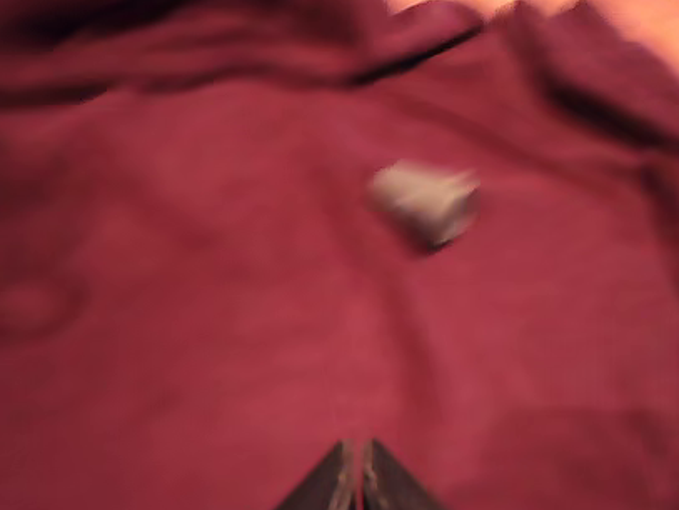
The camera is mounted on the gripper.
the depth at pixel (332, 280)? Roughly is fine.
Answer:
349 millimetres
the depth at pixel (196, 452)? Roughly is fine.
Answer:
279 millimetres
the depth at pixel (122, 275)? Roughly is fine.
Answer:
325 millimetres
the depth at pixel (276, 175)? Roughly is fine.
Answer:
387 millimetres
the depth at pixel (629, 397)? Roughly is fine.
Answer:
336 millimetres
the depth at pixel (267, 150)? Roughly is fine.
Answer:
398 millimetres
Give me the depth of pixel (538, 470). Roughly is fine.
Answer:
303 millimetres
